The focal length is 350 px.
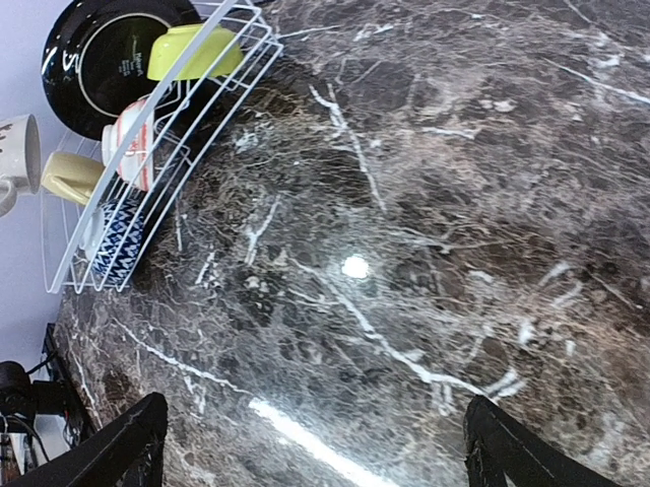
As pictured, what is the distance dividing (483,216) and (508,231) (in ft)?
0.07

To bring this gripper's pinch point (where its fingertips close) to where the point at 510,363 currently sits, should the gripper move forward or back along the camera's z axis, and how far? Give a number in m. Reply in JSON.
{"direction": "forward", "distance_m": 0.089}

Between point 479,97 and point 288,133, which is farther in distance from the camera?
point 288,133

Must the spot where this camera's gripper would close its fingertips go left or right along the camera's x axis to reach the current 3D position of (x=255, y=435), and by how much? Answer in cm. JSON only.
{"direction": "left", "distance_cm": 5.2}

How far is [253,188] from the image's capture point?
1.105 ft

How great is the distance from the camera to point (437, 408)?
19.9 centimetres

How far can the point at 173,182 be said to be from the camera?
404 millimetres

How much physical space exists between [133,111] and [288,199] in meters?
0.20

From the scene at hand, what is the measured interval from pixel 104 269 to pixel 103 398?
0.20 metres

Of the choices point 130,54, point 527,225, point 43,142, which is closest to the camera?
point 527,225

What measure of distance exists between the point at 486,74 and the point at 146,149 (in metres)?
0.32

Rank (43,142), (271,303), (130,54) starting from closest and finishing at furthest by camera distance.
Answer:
(271,303) → (130,54) → (43,142)

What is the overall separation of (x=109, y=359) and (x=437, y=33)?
56.3 centimetres

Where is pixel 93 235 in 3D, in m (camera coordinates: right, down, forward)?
(-0.269, -0.010, 0.364)

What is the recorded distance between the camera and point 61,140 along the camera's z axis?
0.54 meters

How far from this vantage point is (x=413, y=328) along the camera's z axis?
22.2cm

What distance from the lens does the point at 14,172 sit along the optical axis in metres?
0.27

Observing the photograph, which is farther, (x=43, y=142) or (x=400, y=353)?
(x=43, y=142)

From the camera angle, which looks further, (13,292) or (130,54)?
(13,292)

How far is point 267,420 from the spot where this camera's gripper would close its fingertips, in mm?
197

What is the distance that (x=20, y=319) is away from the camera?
1.808 ft

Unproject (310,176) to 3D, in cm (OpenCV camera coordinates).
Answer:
(-0.5, -6.0, 30.3)

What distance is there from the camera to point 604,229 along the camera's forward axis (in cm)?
16.8

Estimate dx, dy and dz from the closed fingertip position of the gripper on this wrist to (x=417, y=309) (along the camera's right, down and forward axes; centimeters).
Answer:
(6.8, -0.8, 13.1)

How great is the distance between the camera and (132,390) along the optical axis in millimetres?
372

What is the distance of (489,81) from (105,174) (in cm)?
35.5

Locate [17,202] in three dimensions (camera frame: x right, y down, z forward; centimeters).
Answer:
(-57.1, -8.0, 49.4)
